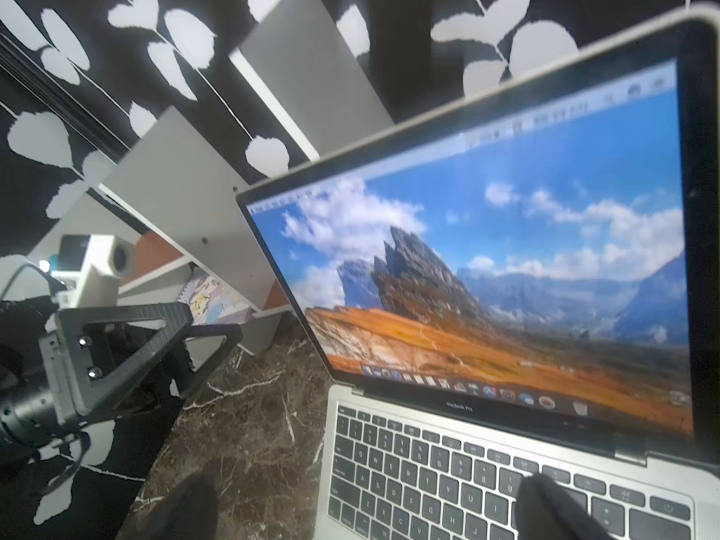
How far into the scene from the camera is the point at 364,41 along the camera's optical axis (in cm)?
49.1

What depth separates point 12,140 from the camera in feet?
2.13

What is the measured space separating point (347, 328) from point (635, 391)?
0.20 m

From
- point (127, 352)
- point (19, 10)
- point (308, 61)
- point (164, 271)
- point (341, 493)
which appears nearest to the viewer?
point (127, 352)

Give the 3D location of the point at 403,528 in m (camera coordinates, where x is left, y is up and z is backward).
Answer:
(-0.036, -0.203, -0.300)

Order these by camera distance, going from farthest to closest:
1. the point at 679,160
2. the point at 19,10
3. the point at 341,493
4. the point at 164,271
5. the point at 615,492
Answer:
the point at 19,10, the point at 164,271, the point at 341,493, the point at 615,492, the point at 679,160

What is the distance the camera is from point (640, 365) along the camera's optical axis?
0.606 ft

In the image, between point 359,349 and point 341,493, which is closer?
point 359,349

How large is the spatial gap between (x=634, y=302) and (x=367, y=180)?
0.15 m

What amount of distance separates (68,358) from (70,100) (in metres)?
0.70

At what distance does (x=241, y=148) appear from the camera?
695 millimetres

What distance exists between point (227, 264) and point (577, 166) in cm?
43.9

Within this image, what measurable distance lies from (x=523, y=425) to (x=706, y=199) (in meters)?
0.18

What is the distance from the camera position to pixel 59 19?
0.59m

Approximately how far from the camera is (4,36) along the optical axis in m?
0.64

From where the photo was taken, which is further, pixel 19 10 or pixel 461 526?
pixel 19 10

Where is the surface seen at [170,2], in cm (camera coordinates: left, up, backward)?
(26.5, 34.7, -52.3)

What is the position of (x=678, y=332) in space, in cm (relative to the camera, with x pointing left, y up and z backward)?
(-14.6, -2.7, -16.6)

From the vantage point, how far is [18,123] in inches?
26.01

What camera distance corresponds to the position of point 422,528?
28.8cm

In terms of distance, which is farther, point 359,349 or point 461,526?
point 359,349

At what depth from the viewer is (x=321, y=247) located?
0.28 m

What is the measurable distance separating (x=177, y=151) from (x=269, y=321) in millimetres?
328
